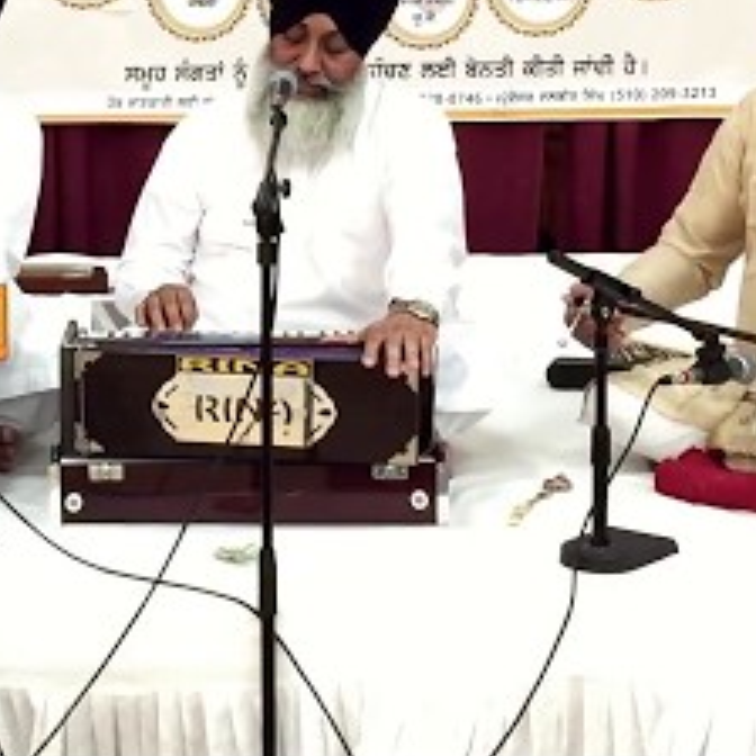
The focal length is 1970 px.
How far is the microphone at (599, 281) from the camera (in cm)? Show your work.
Edge pixels: (546, 258), (668, 313)
Physical span across the line of sight ≈ 19.8 cm
Span in pixels = √((668 - 546)² + (313 - 258)²) = 134 px
Depth = focal length × physical span / span in pixels = 1970 × 19.8 / 134 = 291.1 cm
